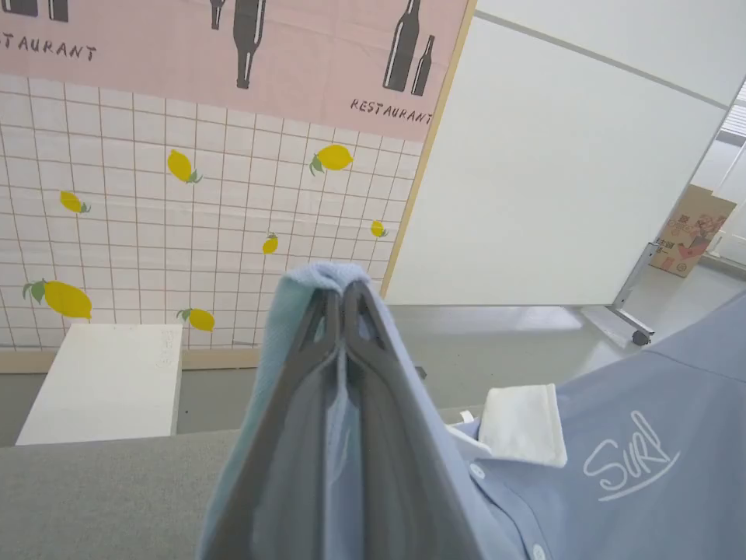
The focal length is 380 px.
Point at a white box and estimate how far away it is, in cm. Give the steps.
Location: (102, 381)
Edges: (43, 382), (180, 382)
Apparent size = 180 − 43 = 137 px
Physical size ≈ 23.4 cm
Depth = focal length × physical size / apparent size = 380 × 23.4 / 137 = 64.9 cm
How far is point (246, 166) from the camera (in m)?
0.706
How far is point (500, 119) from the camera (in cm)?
99.8
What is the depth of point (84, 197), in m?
0.661
